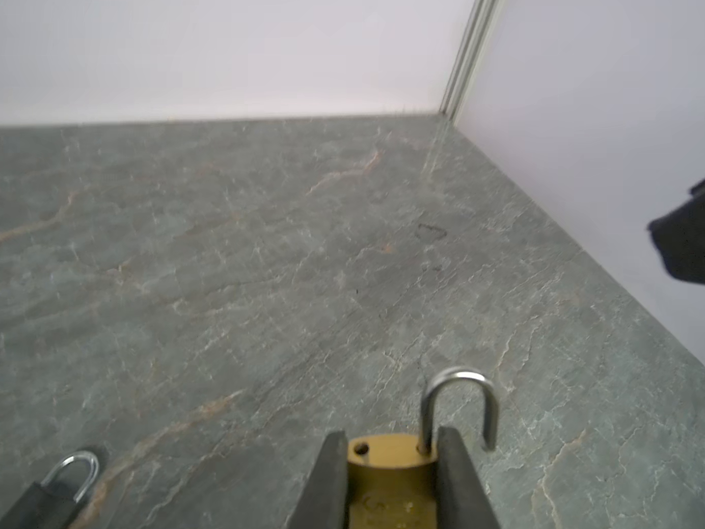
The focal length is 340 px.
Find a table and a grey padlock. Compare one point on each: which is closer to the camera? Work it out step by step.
Table: pixel (207, 274), depth ≈ 34.2 cm
Grey padlock: pixel (40, 503), depth ≈ 20.2 cm
Compare the depths: 20.2 < 34.2
Closer to the camera: grey padlock
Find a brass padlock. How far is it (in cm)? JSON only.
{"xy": [389, 486], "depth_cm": 7.5}
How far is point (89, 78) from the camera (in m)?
0.445
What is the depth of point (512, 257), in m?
0.471
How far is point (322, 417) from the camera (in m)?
0.280
